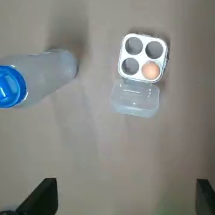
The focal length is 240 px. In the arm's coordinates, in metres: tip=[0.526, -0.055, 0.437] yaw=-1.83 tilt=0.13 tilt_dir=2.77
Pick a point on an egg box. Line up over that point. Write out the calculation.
Egg box: pixel (143, 59)
Going straight down, the gripper lands at: (142, 82)
Gap right in the picture ~ 0.001 m
Gap up in the picture ~ 0.055 m
Picture right, in the arm's axes = (cos(yaw), sin(yaw)) = (cos(-1.83), sin(-1.83)) = (-0.256, -0.967)
Picture up, in the arm's axes = (-sin(yaw), cos(yaw)) = (0.967, -0.256)
Move = gap right * picture right + gap up * picture up = 0.001 * (-0.256, -0.967) + 0.055 * (0.967, -0.256) = (0.053, -0.015) m
Goal = tip + move = (0.526, -0.055) + (0.053, -0.015) = (0.579, -0.070) m
Distance to move = sqrt(0.053**2 + (-0.015)**2) = 0.055 m
Lined up to begin with (within 0.02 m)? 0.055 >= 0.02, so no
